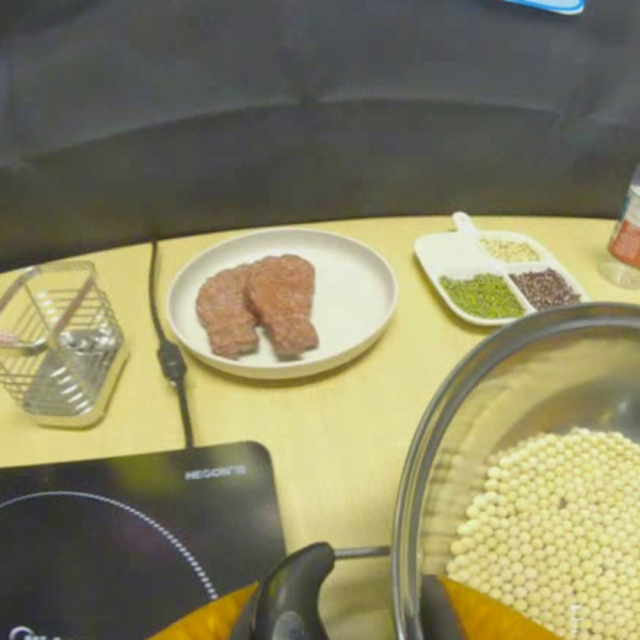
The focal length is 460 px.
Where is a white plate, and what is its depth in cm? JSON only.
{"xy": [355, 284], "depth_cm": 45.7}
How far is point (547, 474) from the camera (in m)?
0.21
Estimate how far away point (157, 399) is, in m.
0.36
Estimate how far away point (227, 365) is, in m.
0.36
